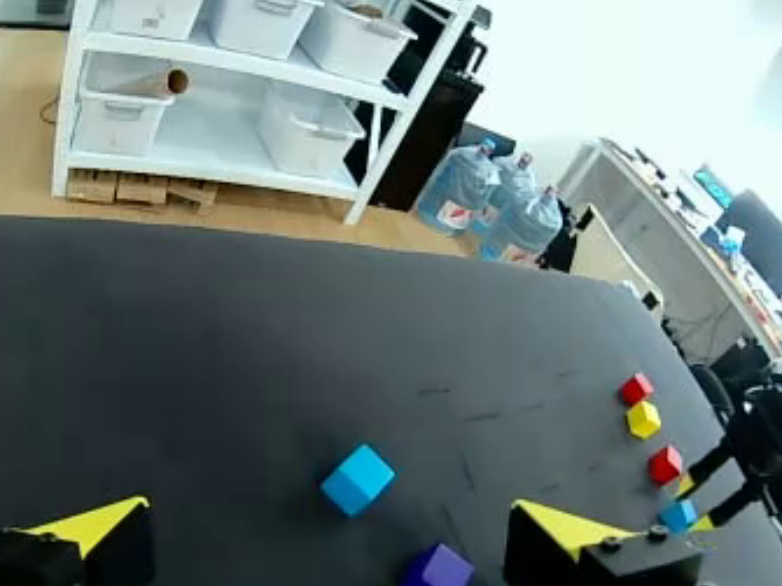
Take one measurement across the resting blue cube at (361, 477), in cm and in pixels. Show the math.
True size ≈ 4.0 cm
Edges: (335, 503), (380, 459)
Size in pixels = √((380 − 335)² + (503 − 459)²) = 63 px
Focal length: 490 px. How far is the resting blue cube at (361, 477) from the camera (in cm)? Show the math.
Distance = focal length × true size ÷ size in pixels = 490 × 4.0 ÷ 63 = 31.1 cm
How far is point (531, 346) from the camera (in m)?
0.527
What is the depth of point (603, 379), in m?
0.555
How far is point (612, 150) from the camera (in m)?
2.183
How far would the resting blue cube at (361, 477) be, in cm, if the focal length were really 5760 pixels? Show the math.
Distance = focal length × true size ÷ size in pixels = 5760 × 4.0 ÷ 63 = 365.7 cm
